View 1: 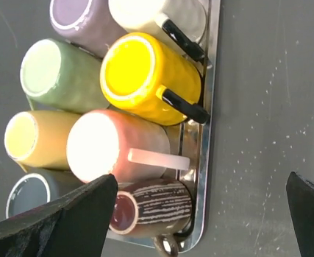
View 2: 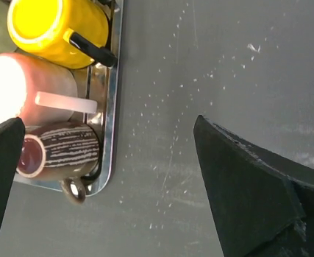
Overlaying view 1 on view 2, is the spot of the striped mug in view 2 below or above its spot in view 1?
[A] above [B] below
[A] above
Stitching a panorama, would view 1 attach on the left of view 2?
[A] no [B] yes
[B] yes
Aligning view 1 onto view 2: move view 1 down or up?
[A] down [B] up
[B] up
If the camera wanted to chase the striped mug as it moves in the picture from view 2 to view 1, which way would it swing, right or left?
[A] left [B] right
[B] right
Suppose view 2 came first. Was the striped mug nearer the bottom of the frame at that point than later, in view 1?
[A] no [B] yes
[A] no
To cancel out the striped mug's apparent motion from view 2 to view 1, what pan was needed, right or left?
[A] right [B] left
[A] right
